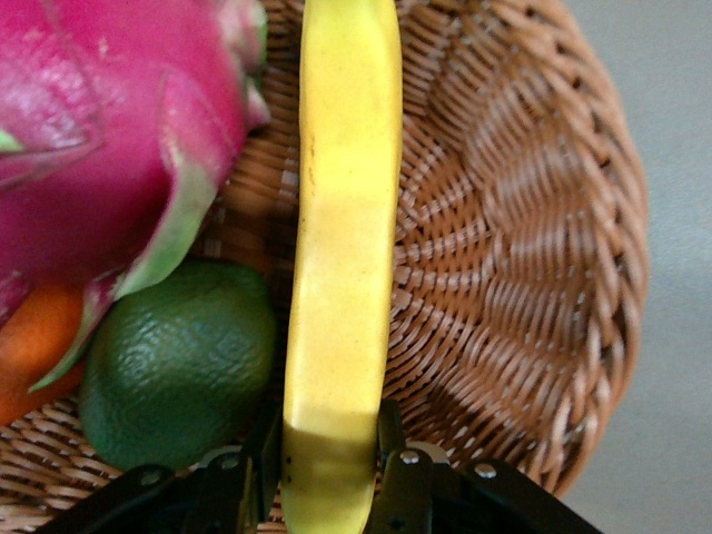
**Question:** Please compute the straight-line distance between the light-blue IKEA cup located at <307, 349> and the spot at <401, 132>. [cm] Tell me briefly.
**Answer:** This photo doesn't show any light-blue IKEA cup.

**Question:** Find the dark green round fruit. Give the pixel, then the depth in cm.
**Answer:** <178, 362>, 14.5 cm

